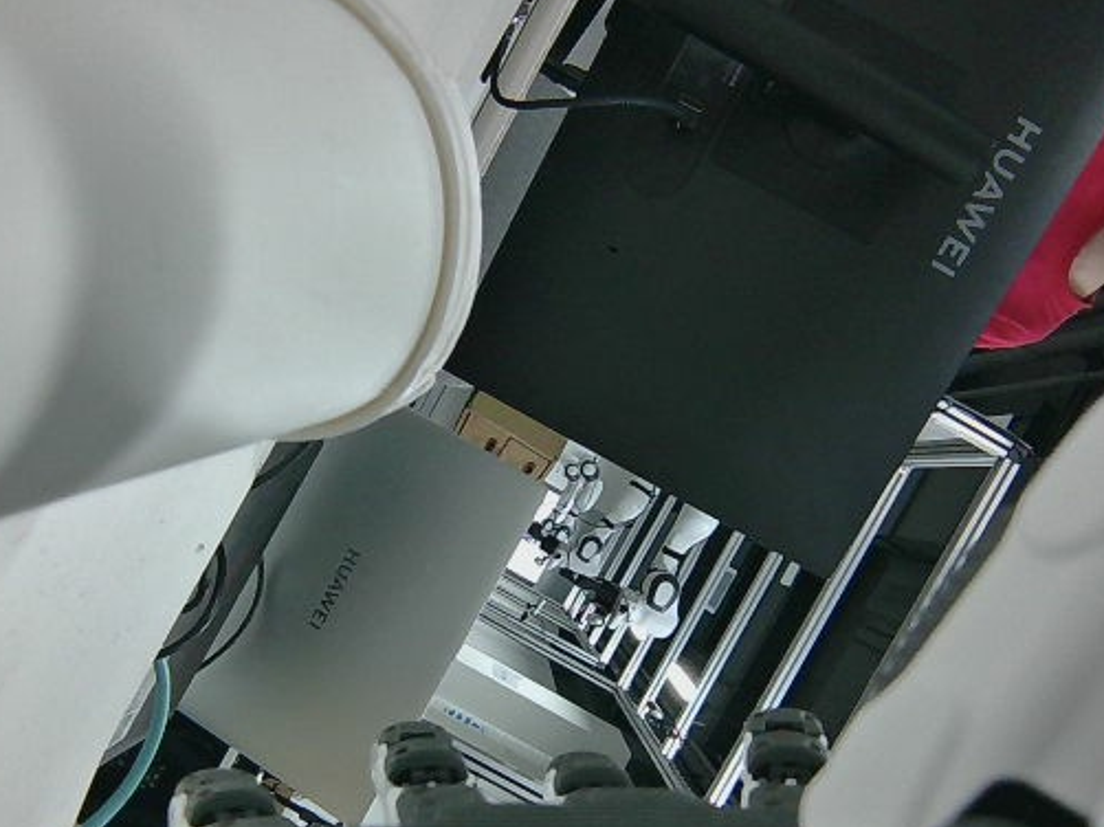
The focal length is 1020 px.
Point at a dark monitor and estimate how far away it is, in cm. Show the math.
Position in the image: (740, 302)
Endpoints: (600, 53), (1010, 279)
Size in pixels = √((1010 - 600)² + (279 - 53)²) = 468 px
Physical size ≈ 30.7 cm
Distance from the camera = focal length · physical size / size in pixels = 1020 · 30.7 / 468 = 66.9 cm
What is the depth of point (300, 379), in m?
0.209
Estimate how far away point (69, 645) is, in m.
0.341
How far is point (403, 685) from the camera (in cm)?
79.7
